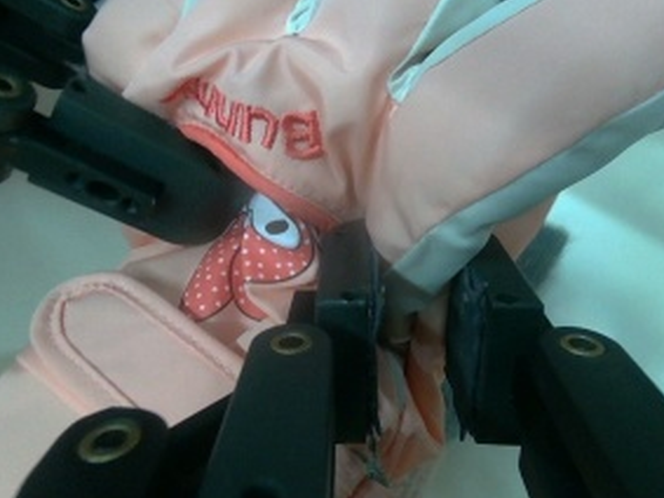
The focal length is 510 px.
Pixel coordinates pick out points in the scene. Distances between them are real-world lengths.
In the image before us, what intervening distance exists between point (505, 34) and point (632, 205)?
20.0cm

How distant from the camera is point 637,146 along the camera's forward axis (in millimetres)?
241

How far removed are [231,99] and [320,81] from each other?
0.067 ft

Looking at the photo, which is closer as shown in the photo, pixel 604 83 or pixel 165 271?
pixel 604 83

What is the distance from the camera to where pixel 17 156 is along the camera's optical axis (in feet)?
0.289

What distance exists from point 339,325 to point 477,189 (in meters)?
0.028

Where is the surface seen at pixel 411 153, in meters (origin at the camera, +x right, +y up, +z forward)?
(0.012, 0.014, 0.077)

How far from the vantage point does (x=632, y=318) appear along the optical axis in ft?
0.696

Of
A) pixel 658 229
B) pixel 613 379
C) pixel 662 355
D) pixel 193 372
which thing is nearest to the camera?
pixel 613 379

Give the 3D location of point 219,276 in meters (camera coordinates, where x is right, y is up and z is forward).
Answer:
(-0.020, -0.005, 0.093)

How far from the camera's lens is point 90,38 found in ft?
0.318

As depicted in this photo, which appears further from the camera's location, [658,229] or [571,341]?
[658,229]

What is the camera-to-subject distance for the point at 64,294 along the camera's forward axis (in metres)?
0.090

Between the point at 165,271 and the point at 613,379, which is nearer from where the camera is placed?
the point at 613,379

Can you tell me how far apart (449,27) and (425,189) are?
24 mm

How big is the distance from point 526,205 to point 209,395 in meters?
0.057

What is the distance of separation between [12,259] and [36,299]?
0.067ft

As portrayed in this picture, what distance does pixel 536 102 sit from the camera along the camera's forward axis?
0.223 ft

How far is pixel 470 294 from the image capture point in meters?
0.082

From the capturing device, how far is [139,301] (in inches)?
3.52

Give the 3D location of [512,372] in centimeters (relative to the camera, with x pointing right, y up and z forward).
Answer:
(2.7, -1.8, 7.5)

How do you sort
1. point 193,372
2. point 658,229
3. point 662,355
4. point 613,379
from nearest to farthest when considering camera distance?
point 613,379
point 193,372
point 662,355
point 658,229

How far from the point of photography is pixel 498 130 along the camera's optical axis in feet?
0.230
